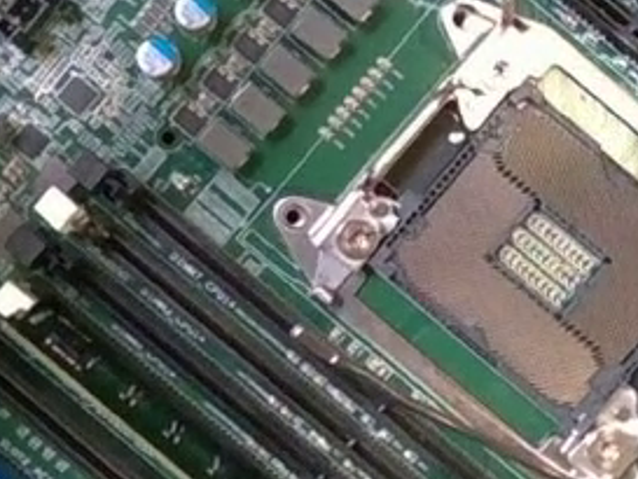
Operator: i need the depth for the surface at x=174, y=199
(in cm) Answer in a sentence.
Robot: Along the camera's viewing axis, the surface at x=174, y=199 is 20.3 centimeters out.
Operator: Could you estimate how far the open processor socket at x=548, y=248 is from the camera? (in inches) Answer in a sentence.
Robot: Along the camera's viewing axis, the open processor socket at x=548, y=248 is 8.2 inches out.
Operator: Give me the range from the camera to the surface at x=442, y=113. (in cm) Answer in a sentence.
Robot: The z-distance from the camera to the surface at x=442, y=113 is 20.4 centimeters.
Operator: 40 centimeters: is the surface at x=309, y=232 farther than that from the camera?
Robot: no
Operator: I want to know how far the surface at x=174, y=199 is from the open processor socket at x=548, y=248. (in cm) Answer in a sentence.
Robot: Measured point to point, the surface at x=174, y=199 and the open processor socket at x=548, y=248 are 8.2 centimeters apart.
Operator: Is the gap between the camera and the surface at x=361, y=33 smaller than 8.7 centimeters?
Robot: no
